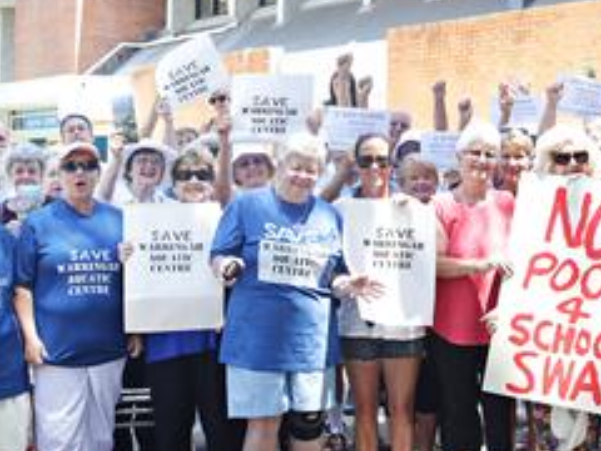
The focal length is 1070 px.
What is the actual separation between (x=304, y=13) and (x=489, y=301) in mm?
19641

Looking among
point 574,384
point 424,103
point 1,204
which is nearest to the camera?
point 574,384

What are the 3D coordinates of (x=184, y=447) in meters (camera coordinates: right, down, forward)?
(-0.56, 1.09, 5.51)

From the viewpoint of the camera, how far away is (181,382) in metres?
5.48

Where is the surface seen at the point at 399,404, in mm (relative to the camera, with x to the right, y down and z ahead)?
(514, 915, 5537)

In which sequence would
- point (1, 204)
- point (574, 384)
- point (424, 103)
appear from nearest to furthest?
1. point (574, 384)
2. point (1, 204)
3. point (424, 103)

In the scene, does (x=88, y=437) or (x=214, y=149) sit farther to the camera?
(x=214, y=149)

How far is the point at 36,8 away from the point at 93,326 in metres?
27.5

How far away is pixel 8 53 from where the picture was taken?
35737mm

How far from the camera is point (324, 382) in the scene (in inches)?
213

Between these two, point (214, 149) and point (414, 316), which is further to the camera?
point (214, 149)

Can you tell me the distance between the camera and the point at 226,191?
6.43m

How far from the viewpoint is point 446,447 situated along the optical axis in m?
5.64

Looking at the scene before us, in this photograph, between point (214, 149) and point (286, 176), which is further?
point (214, 149)

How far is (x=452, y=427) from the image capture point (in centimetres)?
556

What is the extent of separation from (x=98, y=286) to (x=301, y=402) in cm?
111

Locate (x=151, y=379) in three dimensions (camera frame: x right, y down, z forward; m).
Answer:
(-0.72, 0.75, 5.51)

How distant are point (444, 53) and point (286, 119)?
10079 mm

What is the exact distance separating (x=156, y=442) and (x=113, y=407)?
0.34 meters

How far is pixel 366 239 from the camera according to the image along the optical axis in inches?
209

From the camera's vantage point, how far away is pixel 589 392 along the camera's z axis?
507 centimetres

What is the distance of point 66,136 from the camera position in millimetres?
7097

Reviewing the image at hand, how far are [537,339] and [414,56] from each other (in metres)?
13.1
